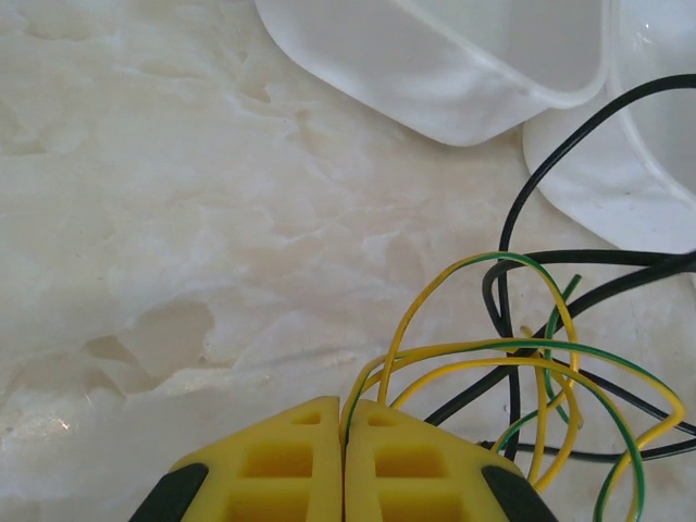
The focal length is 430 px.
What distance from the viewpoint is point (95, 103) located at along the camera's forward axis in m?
0.150

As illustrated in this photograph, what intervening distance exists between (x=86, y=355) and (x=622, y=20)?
0.436 m

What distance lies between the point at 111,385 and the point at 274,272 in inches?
2.62

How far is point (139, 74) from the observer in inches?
6.30

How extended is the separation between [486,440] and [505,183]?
136 millimetres

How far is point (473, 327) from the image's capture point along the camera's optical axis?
203 millimetres

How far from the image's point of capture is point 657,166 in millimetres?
187

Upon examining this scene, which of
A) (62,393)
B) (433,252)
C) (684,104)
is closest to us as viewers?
(62,393)

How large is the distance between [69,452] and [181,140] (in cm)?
11.0

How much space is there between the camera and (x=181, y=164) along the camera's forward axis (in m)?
0.159

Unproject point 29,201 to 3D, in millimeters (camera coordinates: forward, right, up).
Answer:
(134, -99, 20)

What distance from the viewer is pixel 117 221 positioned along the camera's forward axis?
0.475 feet

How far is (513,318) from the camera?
0.711 ft

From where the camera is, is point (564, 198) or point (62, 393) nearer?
point (62, 393)

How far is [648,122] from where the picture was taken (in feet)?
1.069

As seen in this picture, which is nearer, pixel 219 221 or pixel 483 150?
pixel 219 221

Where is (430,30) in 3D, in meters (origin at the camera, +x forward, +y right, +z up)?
(0.144, 0.030, 0.079)

